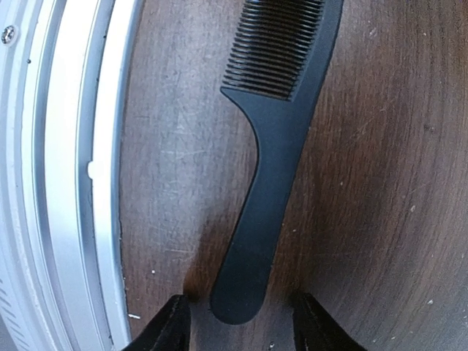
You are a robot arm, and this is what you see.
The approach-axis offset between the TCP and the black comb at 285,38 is 26 mm.
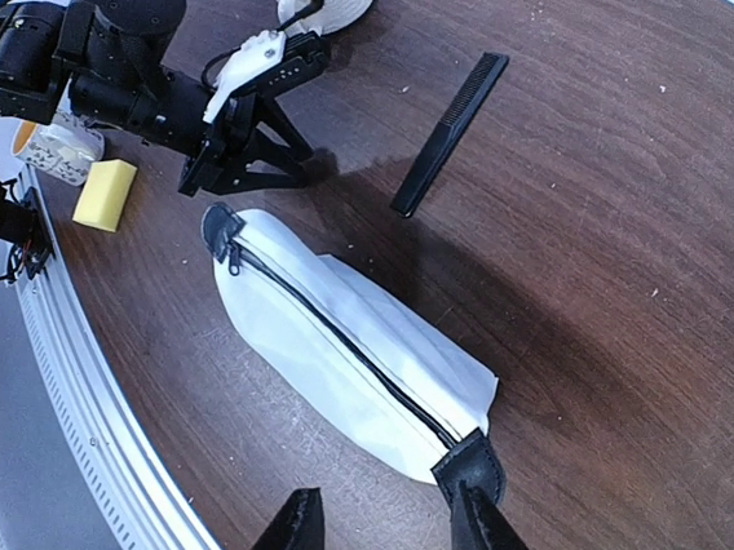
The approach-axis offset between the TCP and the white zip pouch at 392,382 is 94 mm.
